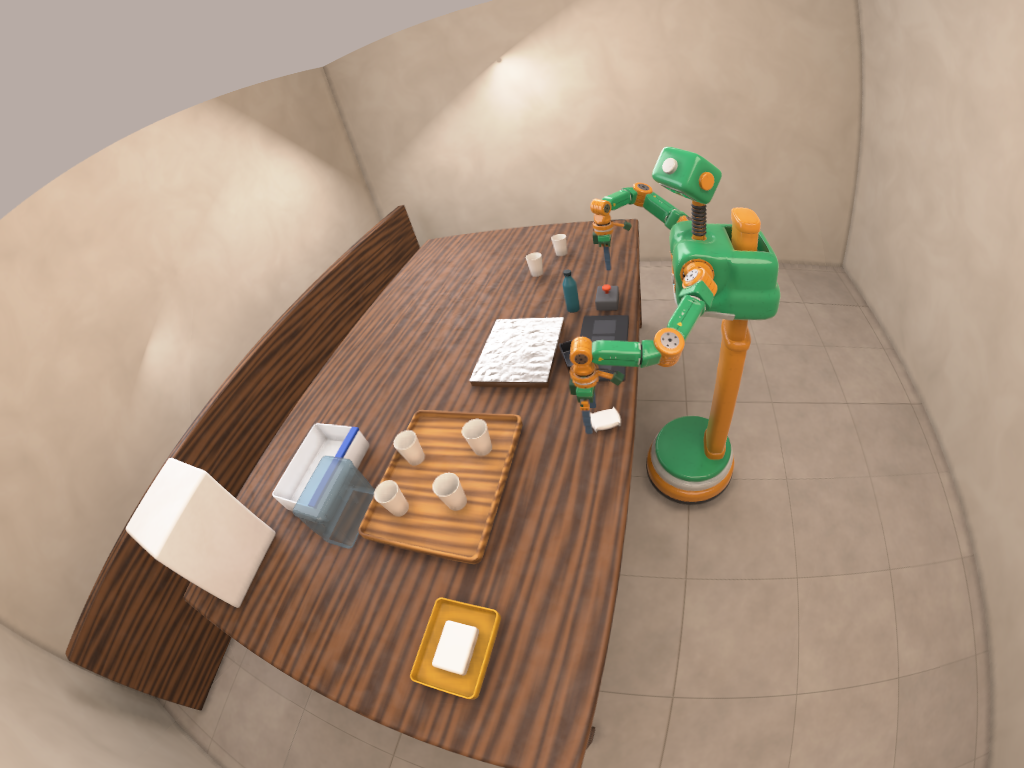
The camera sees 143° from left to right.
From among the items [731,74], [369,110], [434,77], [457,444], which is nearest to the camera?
[457,444]

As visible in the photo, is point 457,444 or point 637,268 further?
point 637,268

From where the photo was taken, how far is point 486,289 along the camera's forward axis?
1.928 meters

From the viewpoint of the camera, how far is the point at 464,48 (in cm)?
228.8

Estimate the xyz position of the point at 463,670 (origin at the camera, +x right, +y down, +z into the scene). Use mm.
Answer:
(-106, 624, 737)

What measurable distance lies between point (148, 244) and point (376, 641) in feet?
7.452

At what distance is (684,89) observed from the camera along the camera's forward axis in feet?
7.077

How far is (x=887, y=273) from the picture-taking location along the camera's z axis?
191.9cm

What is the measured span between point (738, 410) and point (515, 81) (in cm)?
267.0

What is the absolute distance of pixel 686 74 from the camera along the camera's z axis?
6.799ft

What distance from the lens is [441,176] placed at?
3129 millimetres

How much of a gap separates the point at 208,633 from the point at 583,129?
3.977 meters

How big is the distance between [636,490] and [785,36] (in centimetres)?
312.0

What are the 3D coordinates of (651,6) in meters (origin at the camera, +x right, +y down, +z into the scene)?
(0.923, -2.498, 1.779)

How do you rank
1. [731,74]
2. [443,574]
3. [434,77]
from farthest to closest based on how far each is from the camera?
1. [434,77]
2. [731,74]
3. [443,574]

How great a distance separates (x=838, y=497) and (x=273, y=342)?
303.7cm

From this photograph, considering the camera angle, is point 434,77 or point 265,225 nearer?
point 265,225

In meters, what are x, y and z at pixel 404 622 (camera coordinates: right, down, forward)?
(-0.266, 0.591, 0.873)

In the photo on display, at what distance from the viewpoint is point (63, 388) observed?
1108mm

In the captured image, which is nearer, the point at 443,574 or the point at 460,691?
the point at 460,691

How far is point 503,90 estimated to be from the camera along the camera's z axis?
2492 mm

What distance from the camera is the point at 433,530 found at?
1047 mm

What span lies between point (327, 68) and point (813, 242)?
433.4 cm
